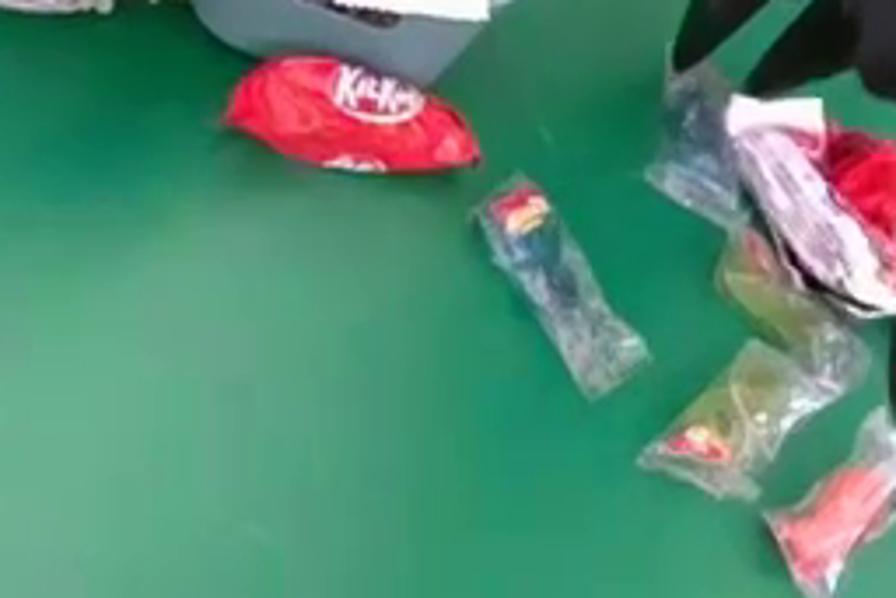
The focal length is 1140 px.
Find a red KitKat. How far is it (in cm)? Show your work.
Location: (348, 117)
Edge pixels: (339, 171), (371, 74)
Size in pixels = √((371 - 339)² + (171 - 74)²) = 102 px
True size ≈ 3.0 cm
Depth = focal length × true size / size in pixels = 1140 × 3.0 / 102 = 33.5 cm
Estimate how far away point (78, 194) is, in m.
0.322
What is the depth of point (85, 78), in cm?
33.6
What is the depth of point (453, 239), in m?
0.363
